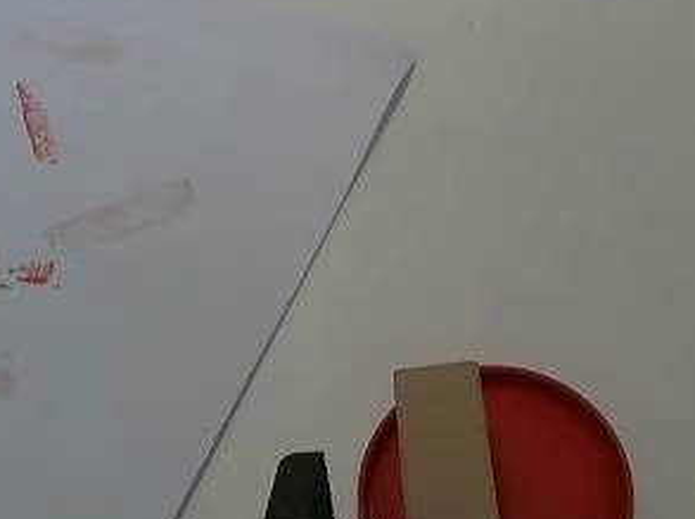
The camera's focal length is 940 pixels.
> Quick one: depth of the surface at x=572, y=375? (Unit: meters)
I'd estimate 0.248 m.
> Between the surface at x=323, y=77 and the surface at x=112, y=337, which is nearer the lens?
It looks like the surface at x=112, y=337 is nearer.
> Report the depth value at the surface at x=271, y=183. (Unit: meters)
Somewhere near 0.291 m.
> Find the depth of the surface at x=302, y=413. (Unit: meters)
Close to 0.248 m.
> Checking: how far is the surface at x=477, y=164 from my camera right now? (Unit: meters)
Its depth is about 0.289 m.
> how far away is the surface at x=615, y=332 from the camera in this shot
(Unit: meters)
Looks like 0.254 m.
> Measure the straight-line distance from the surface at x=112, y=337 to the surface at x=615, y=332. (Unit: meters)
Roughly 0.137 m in a straight line.
